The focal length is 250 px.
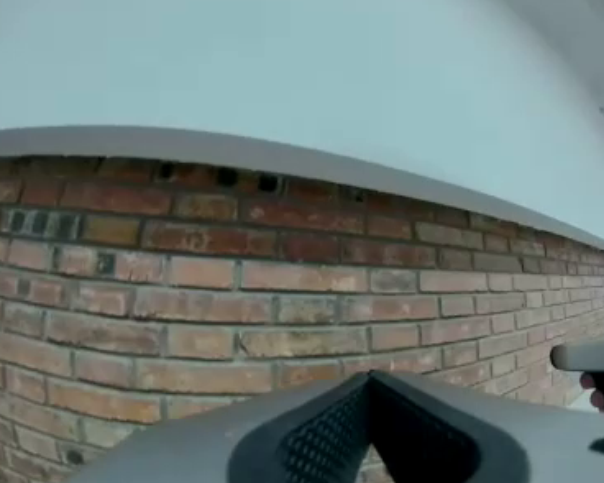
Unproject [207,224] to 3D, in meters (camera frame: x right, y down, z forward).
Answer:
(-0.165, -0.030, 0.439)

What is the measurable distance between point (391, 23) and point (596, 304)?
1.49 metres

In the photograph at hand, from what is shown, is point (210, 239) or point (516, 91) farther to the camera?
point (516, 91)

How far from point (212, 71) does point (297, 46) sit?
5.77 inches

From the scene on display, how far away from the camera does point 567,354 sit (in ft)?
0.45

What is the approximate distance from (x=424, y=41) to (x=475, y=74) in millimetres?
165

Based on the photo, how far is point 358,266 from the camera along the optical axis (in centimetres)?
47.0

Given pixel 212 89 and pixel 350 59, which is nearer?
pixel 212 89

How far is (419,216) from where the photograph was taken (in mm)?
522

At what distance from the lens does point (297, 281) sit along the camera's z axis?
0.44 m

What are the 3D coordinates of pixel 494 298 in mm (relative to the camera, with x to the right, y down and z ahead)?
(505, 154, 517)

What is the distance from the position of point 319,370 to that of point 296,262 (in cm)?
19.9

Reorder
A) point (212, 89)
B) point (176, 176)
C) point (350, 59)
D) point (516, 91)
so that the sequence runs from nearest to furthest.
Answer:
point (212, 89) → point (350, 59) → point (176, 176) → point (516, 91)

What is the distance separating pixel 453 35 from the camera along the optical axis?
486 millimetres

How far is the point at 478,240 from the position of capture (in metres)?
0.55

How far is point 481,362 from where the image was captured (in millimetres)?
470

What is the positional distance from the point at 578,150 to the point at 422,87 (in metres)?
0.90

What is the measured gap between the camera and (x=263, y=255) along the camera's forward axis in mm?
444

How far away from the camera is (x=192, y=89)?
0.32 meters

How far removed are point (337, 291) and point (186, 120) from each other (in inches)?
14.22

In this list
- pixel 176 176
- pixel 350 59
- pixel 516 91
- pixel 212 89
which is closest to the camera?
pixel 212 89

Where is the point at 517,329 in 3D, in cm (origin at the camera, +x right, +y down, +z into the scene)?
(60.7, 26.1, 51.2)

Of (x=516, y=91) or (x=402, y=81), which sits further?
(x=516, y=91)
